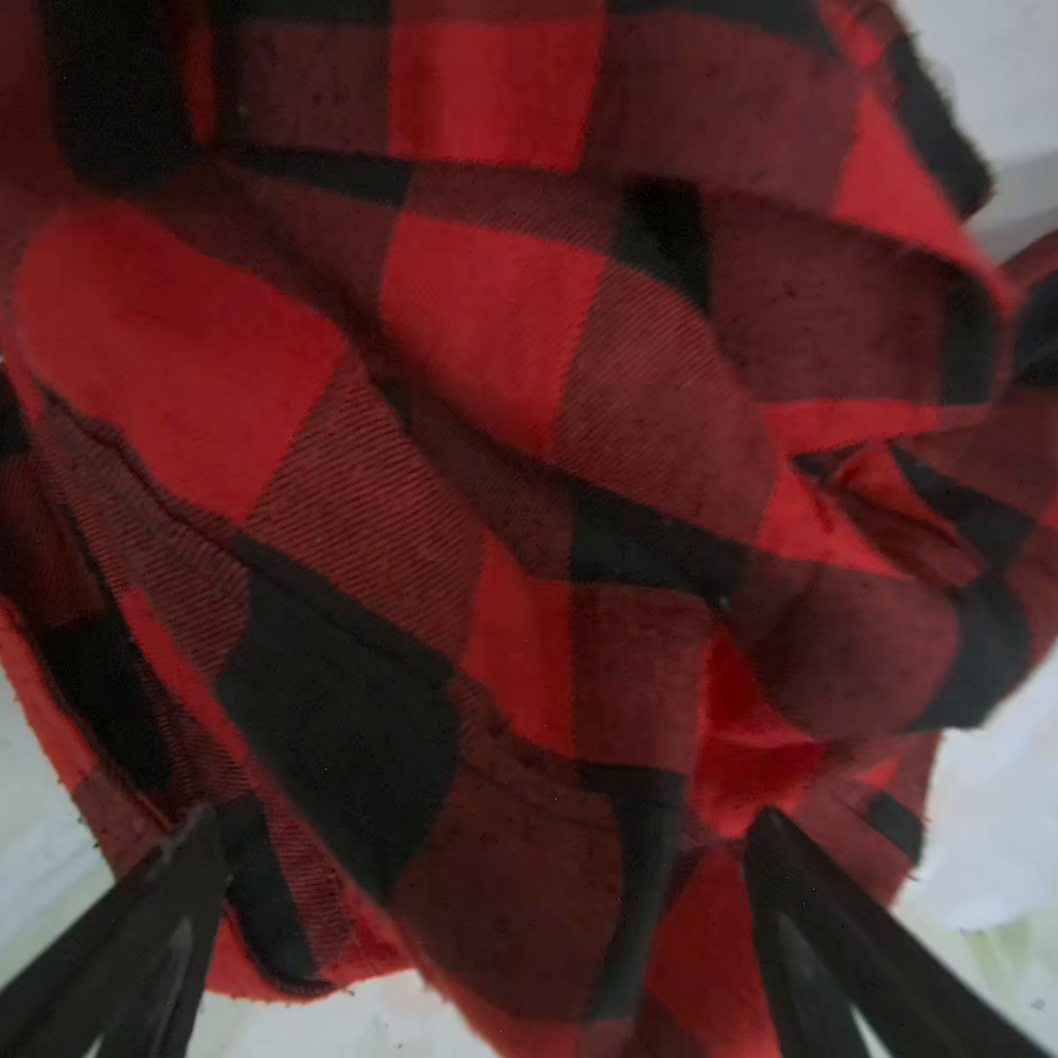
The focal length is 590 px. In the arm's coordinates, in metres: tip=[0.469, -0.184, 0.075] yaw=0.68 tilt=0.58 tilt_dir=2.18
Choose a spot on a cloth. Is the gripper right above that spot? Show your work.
Cloth: at (540, 468)
Spot straight below the gripper: (484, 854)
Error right in the picture ≈ 0.011 m
Error up in the picture ≈ 0.060 m
Picture right, in the arm's axes = (cos(yaw), sin(yaw)) = (cos(0.68), sin(0.68)) = (0.778, 0.629)
Picture up, in the arm's axes = (-sin(yaw), cos(yaw)) = (-0.629, 0.778)
Move = error right * picture right + error up * picture up = 0.011 * (0.778, 0.629) + 0.060 * (-0.629, 0.778) = (-0.029, 0.054) m
New position = tip + move = (0.469, -0.184) + (-0.029, 0.054) = (0.440, -0.130) m
Length of the move = sqrt((-0.029)^2 + 0.054^2) = 0.061 m
Lined up (within 0.02 m)? 0.061 >= 0.02, so no
